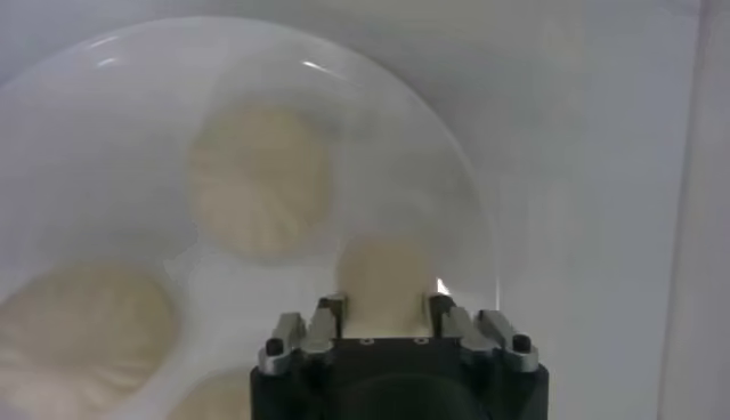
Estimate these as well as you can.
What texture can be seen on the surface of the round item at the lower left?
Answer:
Folded pleats or creases
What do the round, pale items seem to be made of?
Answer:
Dough
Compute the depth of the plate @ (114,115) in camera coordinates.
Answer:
roughly 20.0 cm
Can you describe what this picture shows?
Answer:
A black and silver gripper is at a pale, bun-like item on a round white plate holding other pleated buns, all on a light surface.
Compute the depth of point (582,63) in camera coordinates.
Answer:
roughly 27.0 cm
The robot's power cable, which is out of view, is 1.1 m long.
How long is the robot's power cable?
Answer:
The robot's power cable is 1.1 m long.
